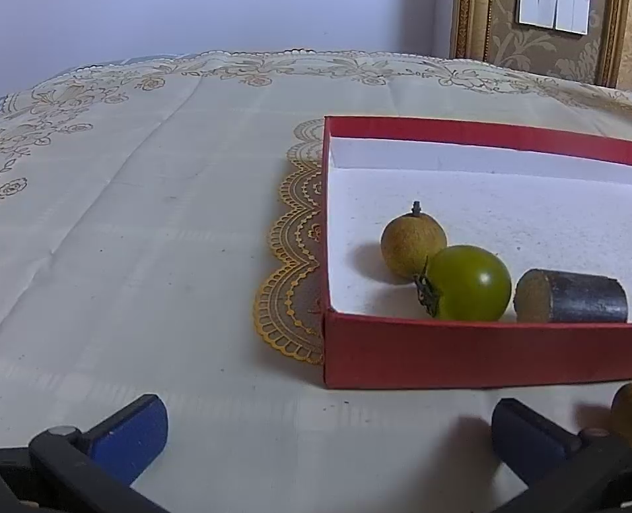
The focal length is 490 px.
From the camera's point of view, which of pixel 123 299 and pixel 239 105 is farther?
pixel 239 105

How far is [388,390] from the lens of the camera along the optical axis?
0.165 metres

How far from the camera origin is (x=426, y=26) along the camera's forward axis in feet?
2.992

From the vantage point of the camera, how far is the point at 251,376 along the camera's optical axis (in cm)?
17.1

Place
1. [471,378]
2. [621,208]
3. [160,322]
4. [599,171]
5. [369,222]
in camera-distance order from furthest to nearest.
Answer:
[599,171]
[621,208]
[369,222]
[160,322]
[471,378]

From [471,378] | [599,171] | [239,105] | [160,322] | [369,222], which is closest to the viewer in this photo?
[471,378]

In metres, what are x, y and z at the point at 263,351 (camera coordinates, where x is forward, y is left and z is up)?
(0.182, 0.020, -0.035)

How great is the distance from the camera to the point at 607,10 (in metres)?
0.821

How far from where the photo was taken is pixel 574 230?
0.832 feet

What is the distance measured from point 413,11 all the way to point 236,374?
928 millimetres

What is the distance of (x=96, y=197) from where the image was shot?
0.293 m

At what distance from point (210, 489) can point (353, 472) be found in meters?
0.043

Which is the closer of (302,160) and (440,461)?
(440,461)

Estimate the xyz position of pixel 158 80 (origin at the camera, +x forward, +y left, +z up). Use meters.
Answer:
(0.527, 0.183, 0.206)

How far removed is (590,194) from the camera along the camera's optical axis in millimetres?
292

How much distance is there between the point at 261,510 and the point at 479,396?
3.31 inches

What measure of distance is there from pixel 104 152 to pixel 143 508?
344mm

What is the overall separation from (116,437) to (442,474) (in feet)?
0.309

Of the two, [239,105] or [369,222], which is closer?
[369,222]

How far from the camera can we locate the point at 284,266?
22.8 cm

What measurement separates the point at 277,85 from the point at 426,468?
1.440 ft

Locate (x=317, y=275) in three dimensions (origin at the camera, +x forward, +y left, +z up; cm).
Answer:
(22.1, -0.1, -0.9)

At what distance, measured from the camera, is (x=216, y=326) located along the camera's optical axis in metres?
0.194
